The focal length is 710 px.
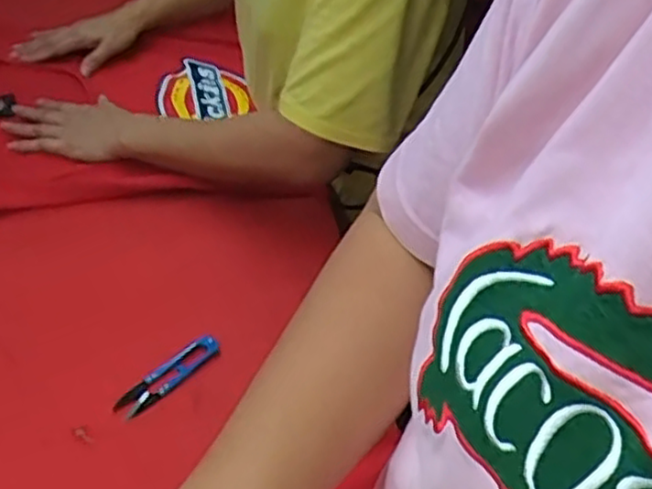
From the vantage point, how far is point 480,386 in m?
0.243

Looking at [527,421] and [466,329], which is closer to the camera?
[527,421]

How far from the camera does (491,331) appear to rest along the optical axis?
24.5 cm

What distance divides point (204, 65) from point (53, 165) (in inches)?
11.97

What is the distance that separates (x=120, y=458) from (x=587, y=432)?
45.3 cm

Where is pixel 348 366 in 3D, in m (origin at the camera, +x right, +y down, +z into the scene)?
(0.012, 0.063, 0.368)

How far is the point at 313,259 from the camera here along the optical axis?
0.814m

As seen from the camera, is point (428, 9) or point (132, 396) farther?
point (428, 9)

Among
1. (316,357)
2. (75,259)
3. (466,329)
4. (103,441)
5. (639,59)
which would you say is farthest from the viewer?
(75,259)

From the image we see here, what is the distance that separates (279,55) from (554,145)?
578 millimetres

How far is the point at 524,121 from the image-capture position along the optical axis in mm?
252

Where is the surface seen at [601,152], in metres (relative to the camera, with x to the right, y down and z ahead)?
(0.088, -0.029, 0.224)

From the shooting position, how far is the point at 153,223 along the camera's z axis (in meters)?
0.754

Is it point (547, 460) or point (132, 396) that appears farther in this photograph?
point (132, 396)

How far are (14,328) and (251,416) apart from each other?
0.465 m

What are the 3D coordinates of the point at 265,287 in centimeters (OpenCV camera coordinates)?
(-6.8, 4.8, 80.4)

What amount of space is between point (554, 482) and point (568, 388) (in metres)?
0.031

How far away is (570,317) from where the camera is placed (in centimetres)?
21.0

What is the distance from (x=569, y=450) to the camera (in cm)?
21.3

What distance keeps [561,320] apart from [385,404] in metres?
0.178

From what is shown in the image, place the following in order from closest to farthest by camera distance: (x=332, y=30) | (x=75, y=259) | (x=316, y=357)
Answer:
(x=316, y=357), (x=332, y=30), (x=75, y=259)

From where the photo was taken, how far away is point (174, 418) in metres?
0.599

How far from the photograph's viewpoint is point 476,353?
0.818ft
